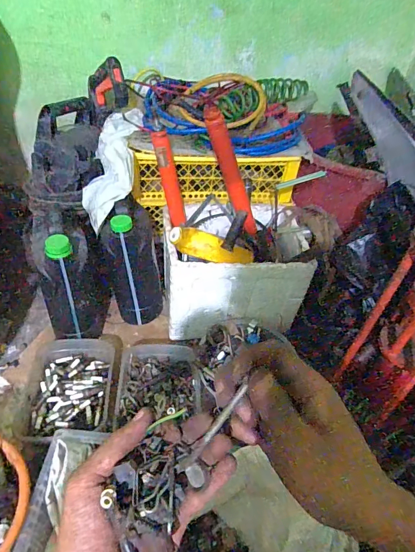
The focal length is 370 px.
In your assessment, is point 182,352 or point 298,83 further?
point 298,83

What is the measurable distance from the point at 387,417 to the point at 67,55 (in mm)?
1167

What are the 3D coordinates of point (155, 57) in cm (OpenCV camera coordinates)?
(-13.9, -58.9, 100.5)

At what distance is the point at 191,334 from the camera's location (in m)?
0.934

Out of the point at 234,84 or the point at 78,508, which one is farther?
the point at 234,84

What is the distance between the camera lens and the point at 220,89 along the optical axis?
93.1 cm

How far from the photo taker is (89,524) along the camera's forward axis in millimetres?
220

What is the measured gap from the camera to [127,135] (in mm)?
853

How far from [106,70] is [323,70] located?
607 millimetres

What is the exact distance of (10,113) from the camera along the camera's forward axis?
1.025 metres

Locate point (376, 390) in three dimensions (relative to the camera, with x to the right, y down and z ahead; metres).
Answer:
(0.365, 0.248, 0.804)

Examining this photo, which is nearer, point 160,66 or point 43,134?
point 43,134

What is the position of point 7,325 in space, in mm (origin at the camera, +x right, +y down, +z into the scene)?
(-492, 122, 918)

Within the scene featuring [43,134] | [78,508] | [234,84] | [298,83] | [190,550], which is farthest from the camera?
[298,83]

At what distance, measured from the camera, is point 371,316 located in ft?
2.513

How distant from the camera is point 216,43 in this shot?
98.9 centimetres

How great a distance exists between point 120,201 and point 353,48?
2.540 feet

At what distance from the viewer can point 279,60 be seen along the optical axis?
104.5 cm

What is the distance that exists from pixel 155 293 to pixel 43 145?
43.5 centimetres

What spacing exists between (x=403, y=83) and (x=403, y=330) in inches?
29.87

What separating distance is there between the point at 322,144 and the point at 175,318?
2.441ft

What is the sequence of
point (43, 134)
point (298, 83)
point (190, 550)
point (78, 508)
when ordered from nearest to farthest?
1. point (78, 508)
2. point (190, 550)
3. point (43, 134)
4. point (298, 83)

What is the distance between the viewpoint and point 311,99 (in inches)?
40.49
